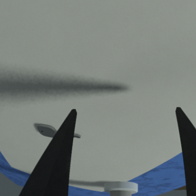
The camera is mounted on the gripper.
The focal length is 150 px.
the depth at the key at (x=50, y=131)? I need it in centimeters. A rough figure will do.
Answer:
19 cm
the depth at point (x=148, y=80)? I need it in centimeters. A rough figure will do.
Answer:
12 cm
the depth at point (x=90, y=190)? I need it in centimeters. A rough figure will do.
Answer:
48 cm
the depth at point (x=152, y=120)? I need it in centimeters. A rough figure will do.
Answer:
15 cm
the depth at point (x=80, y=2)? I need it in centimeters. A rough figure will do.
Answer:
8 cm
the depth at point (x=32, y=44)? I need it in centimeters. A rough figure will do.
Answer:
11 cm
